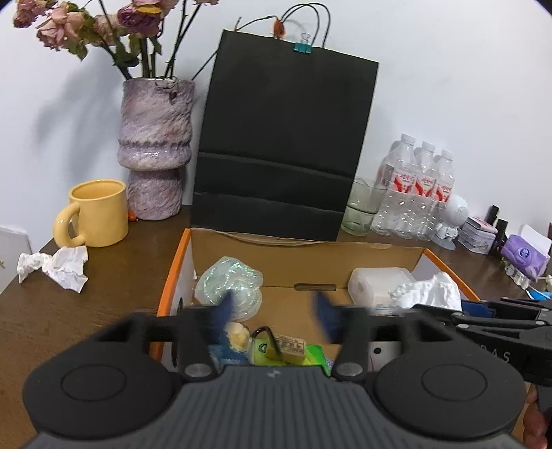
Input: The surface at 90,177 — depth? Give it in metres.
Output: That's 0.465 meters.
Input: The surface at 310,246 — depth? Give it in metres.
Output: That's 0.297 meters.
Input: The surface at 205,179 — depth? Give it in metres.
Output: That's 0.384 meters.
